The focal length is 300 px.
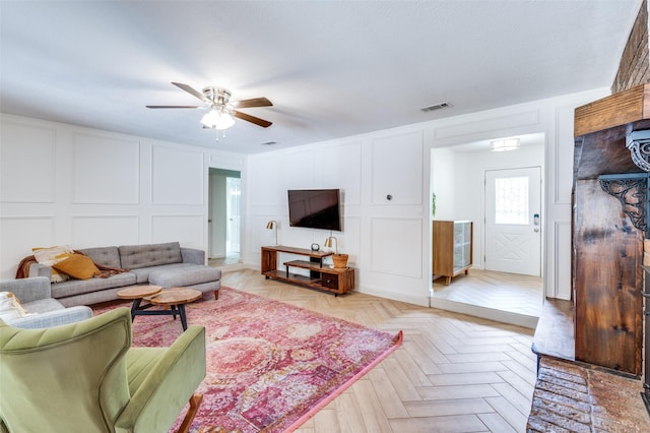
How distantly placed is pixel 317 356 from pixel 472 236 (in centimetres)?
462

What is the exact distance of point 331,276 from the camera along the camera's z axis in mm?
4449

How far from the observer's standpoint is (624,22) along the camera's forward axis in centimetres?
182

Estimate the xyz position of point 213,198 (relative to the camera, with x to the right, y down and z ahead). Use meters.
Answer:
(-2.70, -0.43, 7.23)

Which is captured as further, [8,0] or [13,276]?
[13,276]

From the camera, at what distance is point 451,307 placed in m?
3.70

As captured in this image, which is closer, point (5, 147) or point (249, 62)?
point (249, 62)

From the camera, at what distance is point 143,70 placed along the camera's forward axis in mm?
2434

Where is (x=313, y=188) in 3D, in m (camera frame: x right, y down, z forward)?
(-0.21, -0.49, 5.24)

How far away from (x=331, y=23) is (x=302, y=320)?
2.81m

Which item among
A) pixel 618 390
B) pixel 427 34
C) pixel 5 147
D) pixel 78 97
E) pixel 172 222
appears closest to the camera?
pixel 618 390

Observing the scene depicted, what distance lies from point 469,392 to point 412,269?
2.07m

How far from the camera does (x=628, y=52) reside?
2.01m

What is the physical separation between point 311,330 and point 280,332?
0.31 meters

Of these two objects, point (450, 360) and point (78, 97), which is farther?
point (78, 97)

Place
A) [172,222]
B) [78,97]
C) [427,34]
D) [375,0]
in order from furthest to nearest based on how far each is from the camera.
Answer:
[172,222] > [78,97] > [427,34] > [375,0]

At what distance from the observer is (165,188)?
5105mm

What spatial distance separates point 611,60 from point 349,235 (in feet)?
11.2

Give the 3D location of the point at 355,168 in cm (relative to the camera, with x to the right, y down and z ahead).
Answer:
(49, -76, 467)

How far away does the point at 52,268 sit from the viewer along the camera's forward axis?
345cm

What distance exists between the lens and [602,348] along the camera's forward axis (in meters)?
1.48

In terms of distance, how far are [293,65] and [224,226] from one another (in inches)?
230

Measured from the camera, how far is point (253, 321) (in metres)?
3.30
